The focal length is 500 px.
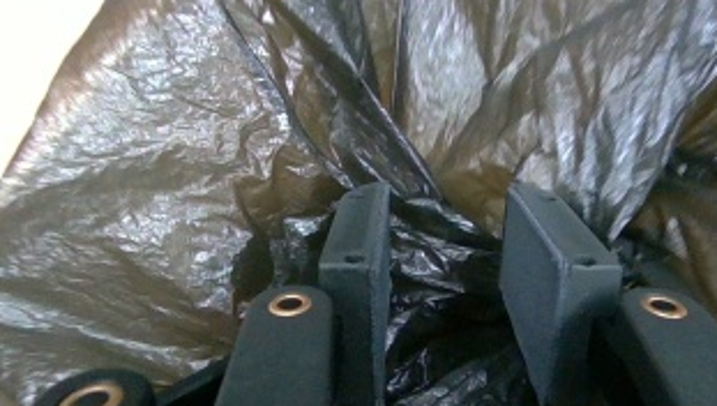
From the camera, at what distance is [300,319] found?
0.069m

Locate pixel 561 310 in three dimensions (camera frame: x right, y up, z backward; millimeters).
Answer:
(31, -16, -74)

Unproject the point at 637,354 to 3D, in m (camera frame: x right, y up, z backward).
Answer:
(0.036, -0.019, -0.061)

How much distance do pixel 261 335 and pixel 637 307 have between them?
5.2cm

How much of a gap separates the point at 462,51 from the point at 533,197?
52 mm

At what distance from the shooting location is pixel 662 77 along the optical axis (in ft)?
0.327

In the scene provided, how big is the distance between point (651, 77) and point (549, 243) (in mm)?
51

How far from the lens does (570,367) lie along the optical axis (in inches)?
3.01

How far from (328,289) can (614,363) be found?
1.68 inches

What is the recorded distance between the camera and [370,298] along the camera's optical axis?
0.076 meters

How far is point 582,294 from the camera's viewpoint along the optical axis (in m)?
0.072

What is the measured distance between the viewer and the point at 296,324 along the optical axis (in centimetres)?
6.8

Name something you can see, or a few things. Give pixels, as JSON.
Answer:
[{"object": "bag", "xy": [556, 81]}]

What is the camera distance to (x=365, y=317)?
0.252ft

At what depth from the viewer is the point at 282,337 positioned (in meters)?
0.065
